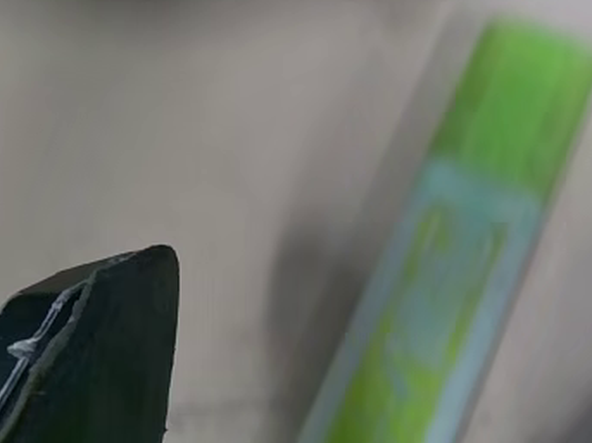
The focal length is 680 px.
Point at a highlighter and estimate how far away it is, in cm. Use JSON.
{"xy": [440, 314], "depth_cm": 11.8}
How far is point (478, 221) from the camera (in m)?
0.121
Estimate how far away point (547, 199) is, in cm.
12.4
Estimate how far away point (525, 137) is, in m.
0.125
